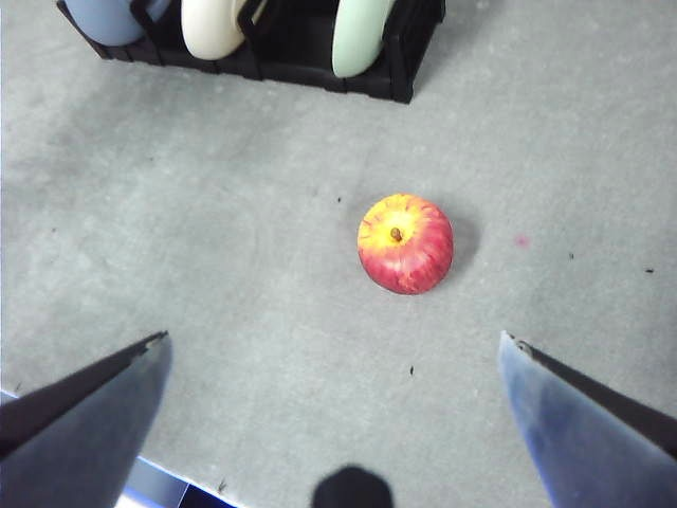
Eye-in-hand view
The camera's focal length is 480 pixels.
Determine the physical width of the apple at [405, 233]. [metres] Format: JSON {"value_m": 0.067}
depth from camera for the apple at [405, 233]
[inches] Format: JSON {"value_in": 13.3}
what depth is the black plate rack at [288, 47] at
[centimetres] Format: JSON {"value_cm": 51.0}
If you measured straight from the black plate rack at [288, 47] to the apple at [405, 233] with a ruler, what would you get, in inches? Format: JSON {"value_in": 11.3}
